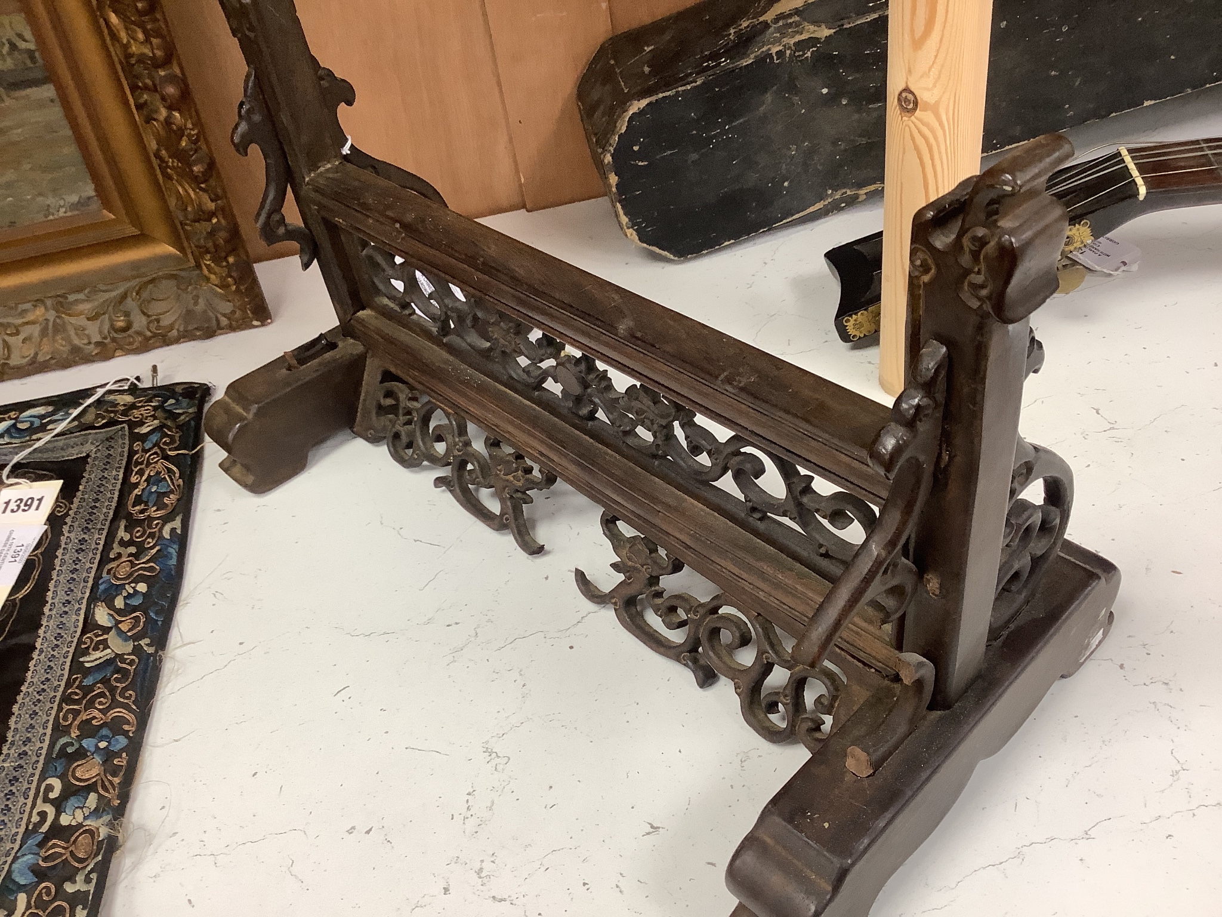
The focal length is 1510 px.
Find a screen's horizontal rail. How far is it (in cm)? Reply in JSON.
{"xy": [621, 329], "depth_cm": 64.6}
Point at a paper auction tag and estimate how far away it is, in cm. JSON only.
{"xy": [1108, 256], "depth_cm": 91.5}
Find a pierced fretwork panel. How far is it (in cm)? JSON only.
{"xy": [642, 422], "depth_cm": 69.2}
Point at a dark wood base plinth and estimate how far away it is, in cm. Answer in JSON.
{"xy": [287, 410], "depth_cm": 85.8}
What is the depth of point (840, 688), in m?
0.658
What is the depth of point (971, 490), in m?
0.552
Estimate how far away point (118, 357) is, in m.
1.007
